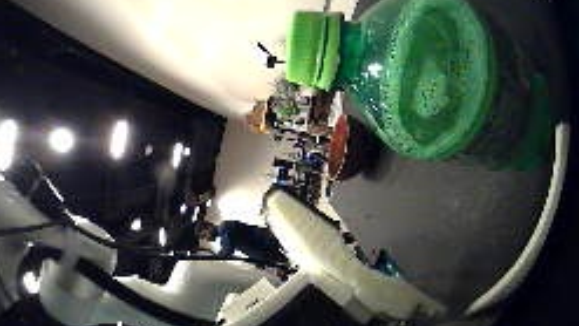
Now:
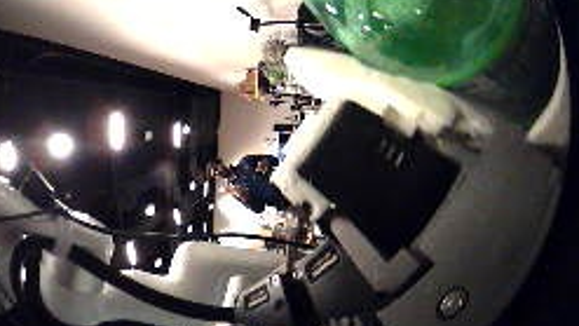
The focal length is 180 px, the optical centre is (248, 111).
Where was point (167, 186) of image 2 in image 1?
[158, 203]
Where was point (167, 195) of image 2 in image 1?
[157, 213]
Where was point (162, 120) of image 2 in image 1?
[165, 138]
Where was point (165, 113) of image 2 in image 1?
[168, 131]
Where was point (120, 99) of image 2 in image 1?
[127, 109]
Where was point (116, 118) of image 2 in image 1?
[120, 126]
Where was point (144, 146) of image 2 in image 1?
[143, 159]
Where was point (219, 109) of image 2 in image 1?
[221, 136]
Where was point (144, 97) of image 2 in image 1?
[151, 111]
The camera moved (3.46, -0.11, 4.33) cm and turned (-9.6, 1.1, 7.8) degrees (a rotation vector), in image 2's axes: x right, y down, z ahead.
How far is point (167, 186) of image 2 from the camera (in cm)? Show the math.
In image 1: (158, 203)
Lens distortion: too large to triangulate
Depth ≈ 455.1 cm
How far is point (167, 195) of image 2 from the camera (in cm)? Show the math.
In image 1: (157, 213)
Lens distortion: too large to triangulate
Depth ≈ 450.3 cm
